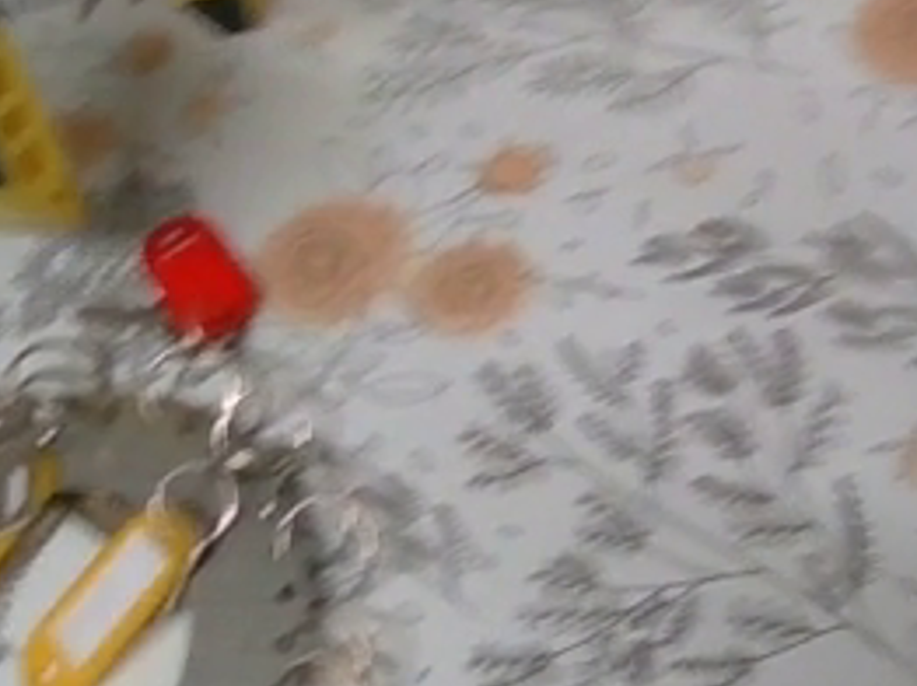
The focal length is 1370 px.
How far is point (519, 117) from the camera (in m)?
0.375
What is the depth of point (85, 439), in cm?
33.7
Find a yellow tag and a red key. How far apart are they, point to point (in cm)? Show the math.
Yellow tag: at (134, 575), depth ≈ 30.7 cm
Red key: at (204, 285), depth ≈ 34.5 cm
Gap across the image ≈ 6.5 cm
Depth gap = 34.5 − 30.7 = 3.8 cm
Straight-line distance = √(gap across the image² + depth gap²) = √(6.5² + 3.8²) = 7.5 cm
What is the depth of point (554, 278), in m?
0.339
